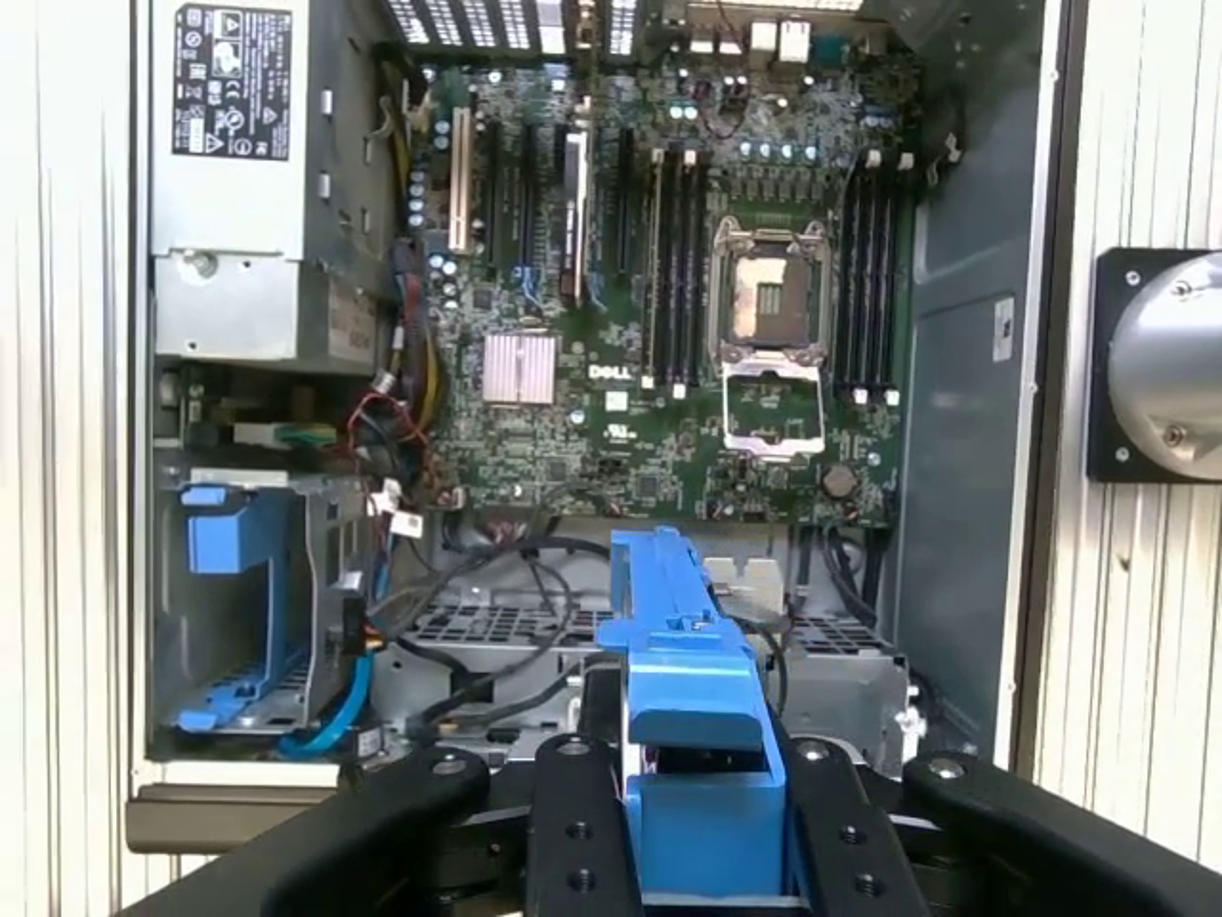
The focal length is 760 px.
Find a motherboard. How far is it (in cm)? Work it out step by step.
Location: (669, 243)
Opposite edges: (649, 516), (666, 54)
Size in the image = √((666 − 649)² + (516 − 54)²) = 462 px
Actual size ≈ 29.5 cm
Depth = focal length × actual size ÷ size in the image = 760 × 29.5 ÷ 462 = 48.5 cm
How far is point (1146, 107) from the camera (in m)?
0.513
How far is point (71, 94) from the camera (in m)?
0.493
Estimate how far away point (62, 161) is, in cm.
49.6
